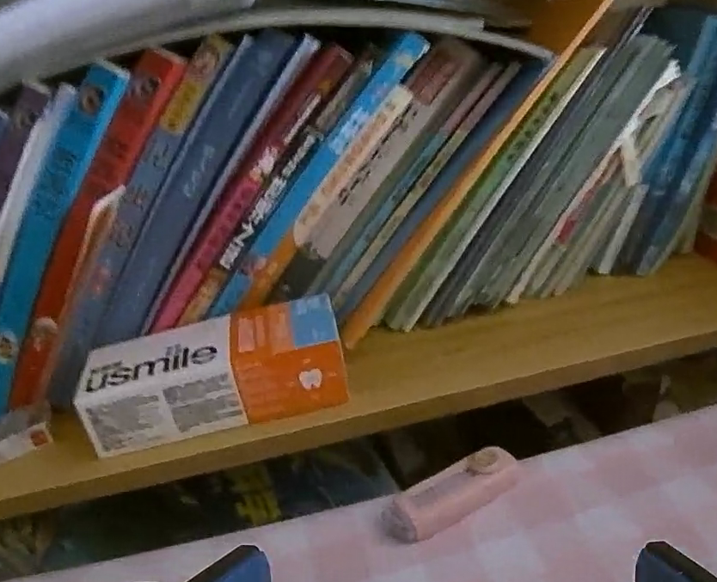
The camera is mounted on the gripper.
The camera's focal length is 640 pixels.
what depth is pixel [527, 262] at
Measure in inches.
15.2 in.
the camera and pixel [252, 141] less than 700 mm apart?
Yes.
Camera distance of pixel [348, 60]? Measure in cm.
31.7 cm.
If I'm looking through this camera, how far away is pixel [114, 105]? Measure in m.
0.314 m.
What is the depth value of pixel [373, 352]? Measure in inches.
14.9 in.
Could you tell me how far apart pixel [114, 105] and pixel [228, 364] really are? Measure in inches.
5.9 in.
